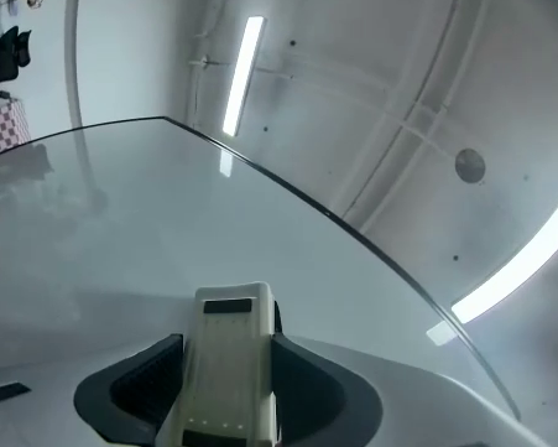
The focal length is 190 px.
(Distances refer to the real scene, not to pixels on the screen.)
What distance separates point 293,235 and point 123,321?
0.652 ft

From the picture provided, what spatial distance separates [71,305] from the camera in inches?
3.05

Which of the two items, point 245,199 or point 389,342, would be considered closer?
point 389,342

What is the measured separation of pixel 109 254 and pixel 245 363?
148 mm

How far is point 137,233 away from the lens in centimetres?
15.0

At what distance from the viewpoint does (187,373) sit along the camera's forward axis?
2.99 inches

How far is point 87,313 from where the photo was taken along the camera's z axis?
81 mm

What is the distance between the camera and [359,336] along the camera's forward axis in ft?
0.536

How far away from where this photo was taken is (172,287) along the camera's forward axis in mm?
128

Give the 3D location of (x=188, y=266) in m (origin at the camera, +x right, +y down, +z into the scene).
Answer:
(-0.079, 0.038, 0.148)

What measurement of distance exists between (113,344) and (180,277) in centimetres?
7.4

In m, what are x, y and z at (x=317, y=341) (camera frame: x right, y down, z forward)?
(0.036, 0.098, 0.143)

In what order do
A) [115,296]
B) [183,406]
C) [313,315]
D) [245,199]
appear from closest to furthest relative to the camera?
[183,406], [115,296], [313,315], [245,199]

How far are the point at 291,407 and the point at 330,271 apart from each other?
0.518ft

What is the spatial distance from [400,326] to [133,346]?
0.268 meters

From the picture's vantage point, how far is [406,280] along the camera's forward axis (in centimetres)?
26.3

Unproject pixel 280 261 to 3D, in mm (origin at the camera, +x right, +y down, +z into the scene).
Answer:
(2, 40, 195)

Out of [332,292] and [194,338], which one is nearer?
[194,338]

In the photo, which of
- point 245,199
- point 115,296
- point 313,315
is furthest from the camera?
point 245,199

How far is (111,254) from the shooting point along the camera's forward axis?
12.2 centimetres

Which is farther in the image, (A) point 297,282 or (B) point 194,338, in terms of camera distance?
(A) point 297,282

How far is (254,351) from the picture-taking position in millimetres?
88

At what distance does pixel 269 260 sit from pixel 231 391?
128 mm
